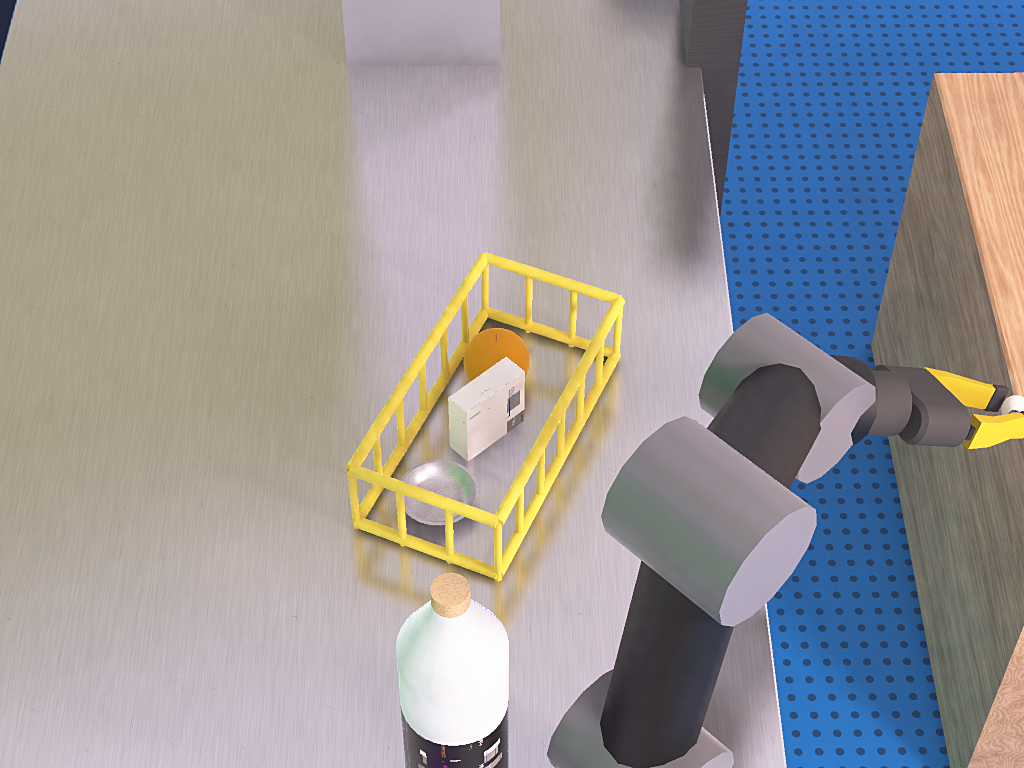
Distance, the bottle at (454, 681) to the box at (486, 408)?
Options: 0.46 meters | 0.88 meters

0.46 meters

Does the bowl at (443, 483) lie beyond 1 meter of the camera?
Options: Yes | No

Yes

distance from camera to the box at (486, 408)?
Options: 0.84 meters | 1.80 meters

1.80 meters

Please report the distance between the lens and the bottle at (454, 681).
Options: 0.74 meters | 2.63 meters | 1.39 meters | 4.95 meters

1.39 meters

